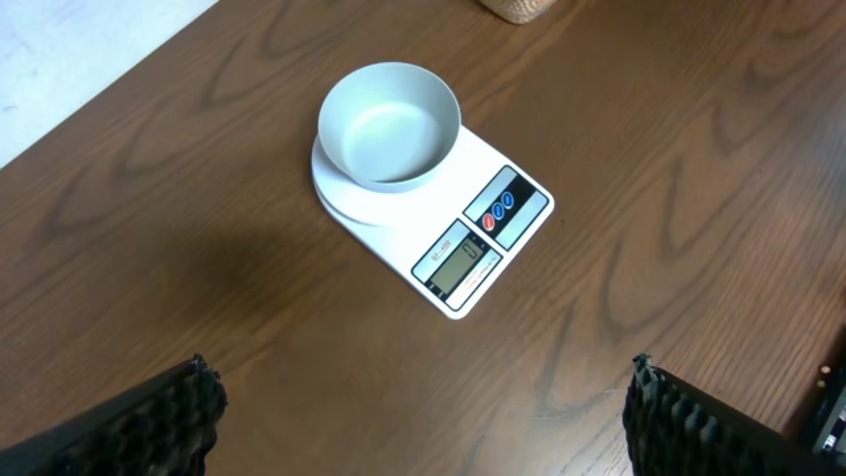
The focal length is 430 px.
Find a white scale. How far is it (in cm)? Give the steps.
Position in the image: (447, 230)
Endpoints: (372, 250), (470, 132)
Size in the image = √((470 − 372)² + (250 − 132)²) = 153 px
Real size ≈ 15.2 cm
Depth = focal length × real size ÷ size in the image = 430 × 15.2 ÷ 153 = 42.7 cm
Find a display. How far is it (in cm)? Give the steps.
Position in the image: (465, 257)
Endpoints: (439, 286), (475, 245)
Size in the image = √((475 − 439)² + (286 − 245)²) = 55 px
Real size ≈ 5.0 cm
Depth = focal length × real size ÷ size in the image = 430 × 5.0 ÷ 55 = 39.1 cm
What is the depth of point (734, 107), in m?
0.457
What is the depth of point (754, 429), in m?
0.066
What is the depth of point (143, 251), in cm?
41.5
